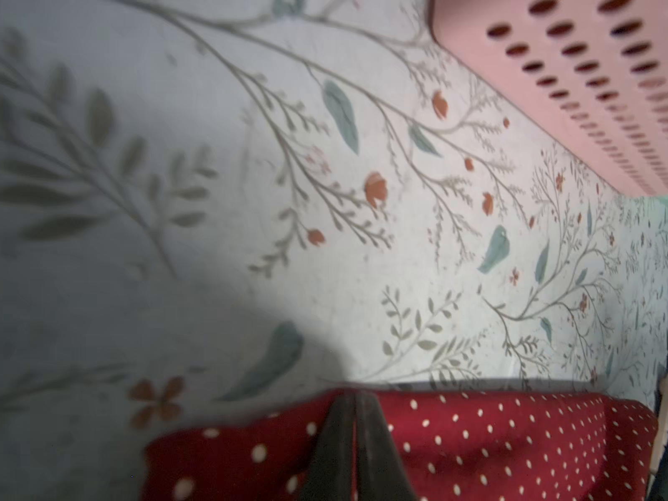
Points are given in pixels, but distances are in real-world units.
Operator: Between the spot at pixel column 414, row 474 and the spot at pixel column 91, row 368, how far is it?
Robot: 11.6 centimeters
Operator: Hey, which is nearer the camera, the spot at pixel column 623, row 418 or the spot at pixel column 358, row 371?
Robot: the spot at pixel column 358, row 371
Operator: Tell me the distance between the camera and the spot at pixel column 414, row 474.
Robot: 11.3 centimeters
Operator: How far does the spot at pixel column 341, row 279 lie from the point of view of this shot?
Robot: 9.8 centimeters
